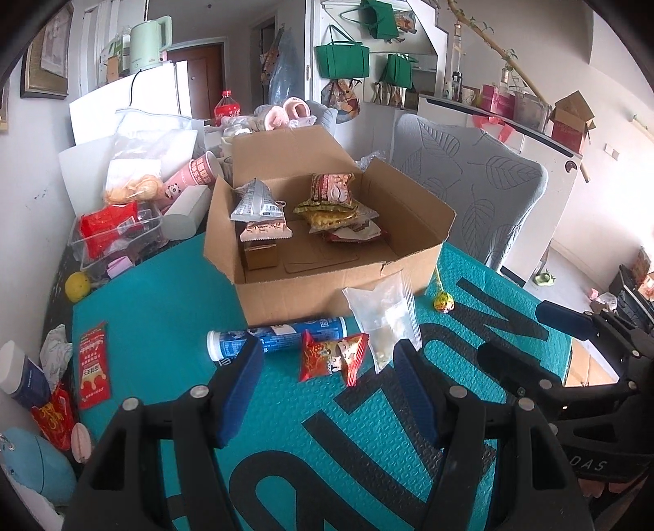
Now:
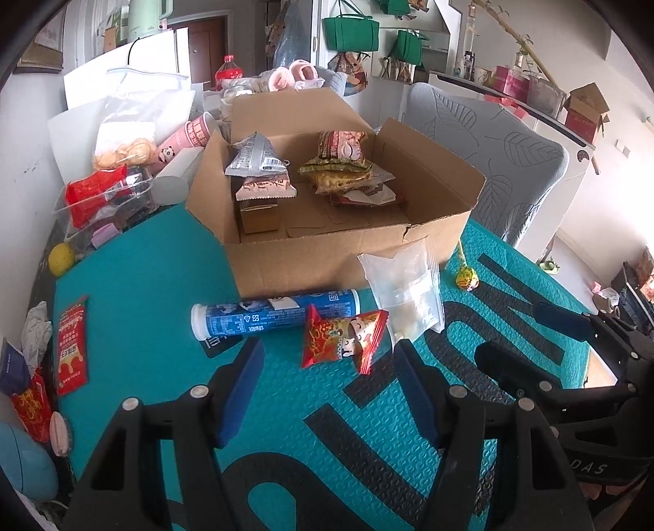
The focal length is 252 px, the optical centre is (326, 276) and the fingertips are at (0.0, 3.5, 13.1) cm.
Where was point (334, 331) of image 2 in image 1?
[324, 351]
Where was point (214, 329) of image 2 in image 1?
[226, 351]
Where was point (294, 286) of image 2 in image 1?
[292, 316]
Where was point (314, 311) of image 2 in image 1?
[308, 335]
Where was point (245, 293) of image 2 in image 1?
[252, 322]
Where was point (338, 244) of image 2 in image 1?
[326, 281]
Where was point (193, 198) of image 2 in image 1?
[206, 244]
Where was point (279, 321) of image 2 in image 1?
[280, 344]
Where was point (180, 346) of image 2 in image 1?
[196, 366]
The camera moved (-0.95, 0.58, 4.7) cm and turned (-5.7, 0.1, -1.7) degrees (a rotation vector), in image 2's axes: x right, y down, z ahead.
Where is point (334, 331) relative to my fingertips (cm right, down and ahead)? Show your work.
Same point in image 1: (324, 351)
Lens distortion: small
With the camera's turn undone = (324, 351) rotated by (5.7, -0.1, 1.7) degrees = (322, 324)
Disparity in x = 322 - 334 = -12 px
Pixels from centre = 322 - 326 = -4 px
Depth = (focal length * move right - pixels from centre * move ahead) / disparity = (252 * (-0.95) - (-4) * 4.7) / (-12) = (-239.4 - (-18.8)) / (-12) = -220.6 / (-12) = 18.4 cm
Right of the camera = (x - centre x) * depth / focal length = (334 - 326) * 18.4 / 252 = 0.6 cm
Down from the camera = (y - centre y) * depth / focal length = (331 - 276) * 18.4 / 252 = 4.0 cm
Offset = (right, down, depth) - fingertips = (0.6, 4.0, 18.4) - (0.0, 3.5, 13.1) = (0.6, 0.5, 5.3) cm
If I closed now, would that point be between the fingertips? no
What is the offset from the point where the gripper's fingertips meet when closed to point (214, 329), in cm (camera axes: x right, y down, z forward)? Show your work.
Same point in image 1: (226, 351)
Lens distortion: small
With the camera's turn undone = (226, 351) rotated by (5.7, -0.1, 1.7) degrees = (226, 322)
Disparity in x = 226 - 214 = 12 px
Pixels from centre = 226 - 326 = -100 px
Depth = (focal length * move right - pixels from centre * move ahead) / disparity = (252 * (-0.95) - (-100) * 4.7) / 12 = (-239.4 - (-470)) / 12 = 230.6 / 12 = 19.2 cm
Right of the camera ~ -9.3 cm
Down from the camera ~ 4.5 cm
Offset = (right, down, depth) - fingertips = (-9.3, 4.5, 19.2) - (0.0, 3.5, 13.1) = (-9.3, 1.0, 6.1) cm
If I closed now, would that point be between the fingertips? no
